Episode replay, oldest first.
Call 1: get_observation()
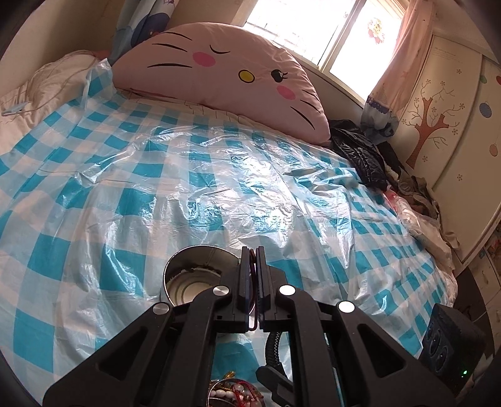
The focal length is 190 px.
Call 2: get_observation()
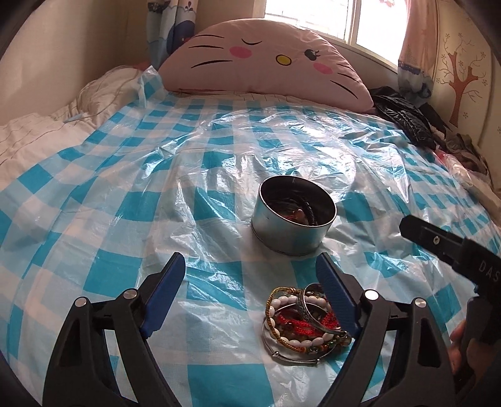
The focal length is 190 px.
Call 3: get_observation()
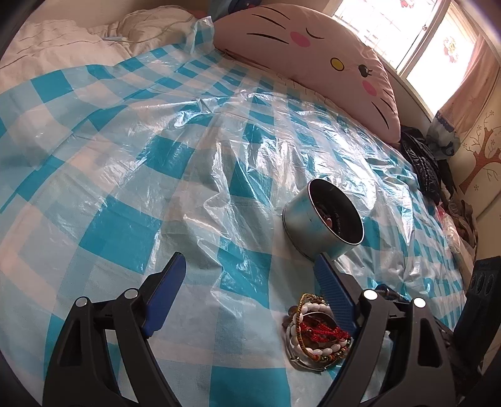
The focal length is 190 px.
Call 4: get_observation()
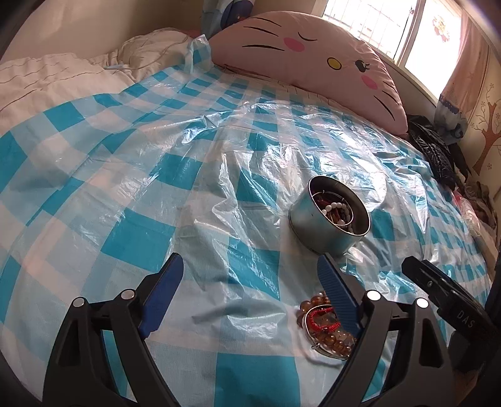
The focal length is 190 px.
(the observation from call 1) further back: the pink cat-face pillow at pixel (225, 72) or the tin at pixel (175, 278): pink cat-face pillow
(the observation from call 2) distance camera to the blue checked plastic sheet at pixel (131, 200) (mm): 237
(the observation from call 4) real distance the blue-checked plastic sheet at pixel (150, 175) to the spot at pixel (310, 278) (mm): 213
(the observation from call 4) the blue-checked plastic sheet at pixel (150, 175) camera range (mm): 207
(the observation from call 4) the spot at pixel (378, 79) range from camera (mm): 634
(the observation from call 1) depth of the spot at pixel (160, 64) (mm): 540
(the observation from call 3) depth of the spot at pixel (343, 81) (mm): 655
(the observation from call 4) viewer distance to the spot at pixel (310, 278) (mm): 183
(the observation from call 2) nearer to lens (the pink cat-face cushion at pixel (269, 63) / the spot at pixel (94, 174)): spot at pixel (94, 174)
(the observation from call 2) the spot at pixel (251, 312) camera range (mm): 154
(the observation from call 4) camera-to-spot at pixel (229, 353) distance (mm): 97
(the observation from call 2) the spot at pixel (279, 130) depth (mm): 515
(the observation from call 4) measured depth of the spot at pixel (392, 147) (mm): 615
